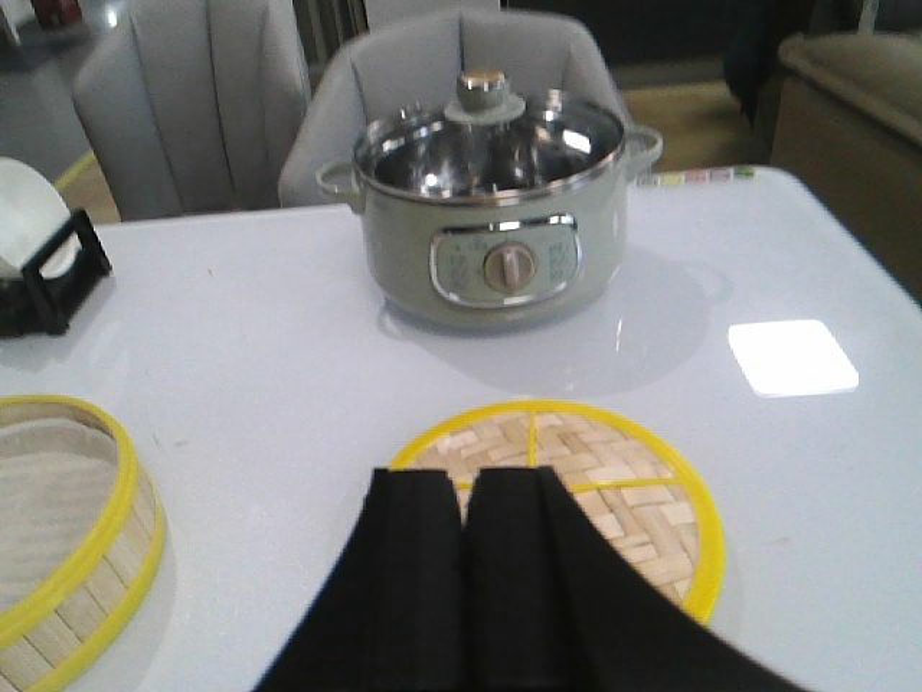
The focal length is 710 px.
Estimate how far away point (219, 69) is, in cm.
142.2
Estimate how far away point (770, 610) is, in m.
0.404
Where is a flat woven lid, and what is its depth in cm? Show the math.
Position in the image: (636, 496)
Edges: (447, 419), (723, 547)
Apparent size = √((723 - 447)² + (547 - 419)²) = 304 px
Actual size ≈ 20.0 cm
Distance = focal length · actual size / apparent size = 710 · 20.0 / 304 = 46.7 cm
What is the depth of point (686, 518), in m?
0.428
